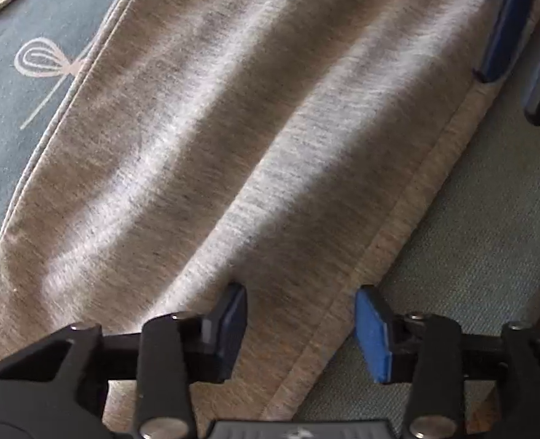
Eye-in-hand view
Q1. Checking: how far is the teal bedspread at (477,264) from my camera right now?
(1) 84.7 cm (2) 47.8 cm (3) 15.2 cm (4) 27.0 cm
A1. (3) 15.2 cm

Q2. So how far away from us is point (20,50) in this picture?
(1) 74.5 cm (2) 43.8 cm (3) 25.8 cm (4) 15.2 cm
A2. (3) 25.8 cm

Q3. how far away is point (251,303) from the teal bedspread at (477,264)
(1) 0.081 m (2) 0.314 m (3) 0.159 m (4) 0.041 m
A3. (1) 0.081 m

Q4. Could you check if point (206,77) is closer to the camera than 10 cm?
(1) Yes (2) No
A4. (2) No

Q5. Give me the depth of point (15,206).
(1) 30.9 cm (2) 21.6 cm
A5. (2) 21.6 cm

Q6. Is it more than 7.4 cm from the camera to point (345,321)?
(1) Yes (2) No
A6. (1) Yes

